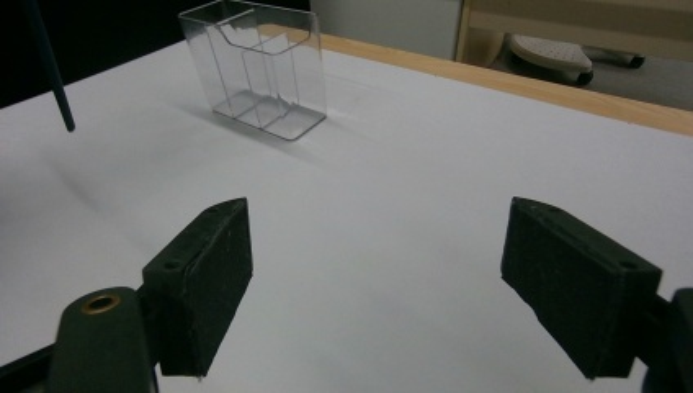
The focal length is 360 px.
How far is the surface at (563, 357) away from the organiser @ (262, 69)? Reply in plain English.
My estimate is 29.1 centimetres.
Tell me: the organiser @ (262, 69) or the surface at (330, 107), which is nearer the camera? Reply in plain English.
That's the organiser @ (262, 69).
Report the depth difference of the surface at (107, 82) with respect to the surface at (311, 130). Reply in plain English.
11.3 centimetres farther.
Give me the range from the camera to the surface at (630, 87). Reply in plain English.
Roughly 152.8 centimetres.
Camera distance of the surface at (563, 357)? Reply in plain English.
18.4 centimetres or so.
